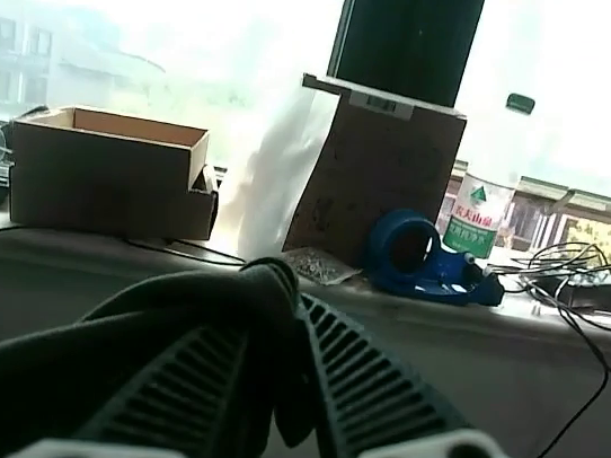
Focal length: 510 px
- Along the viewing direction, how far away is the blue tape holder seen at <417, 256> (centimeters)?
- ~63.8 centimeters
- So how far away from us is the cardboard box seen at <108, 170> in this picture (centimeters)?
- ~55.0 centimeters
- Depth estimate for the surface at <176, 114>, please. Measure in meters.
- ~0.914 meters
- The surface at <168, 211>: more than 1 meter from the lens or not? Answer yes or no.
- no
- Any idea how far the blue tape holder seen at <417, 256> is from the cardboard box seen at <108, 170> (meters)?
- ~0.375 meters
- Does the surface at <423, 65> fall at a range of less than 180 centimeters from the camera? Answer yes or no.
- yes
